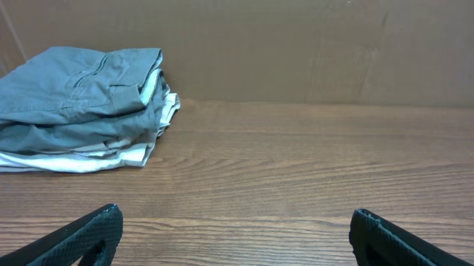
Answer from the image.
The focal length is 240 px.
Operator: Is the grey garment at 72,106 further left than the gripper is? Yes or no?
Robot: yes
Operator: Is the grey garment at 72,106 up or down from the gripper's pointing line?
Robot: down
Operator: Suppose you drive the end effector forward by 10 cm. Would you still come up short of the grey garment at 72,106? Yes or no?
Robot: yes
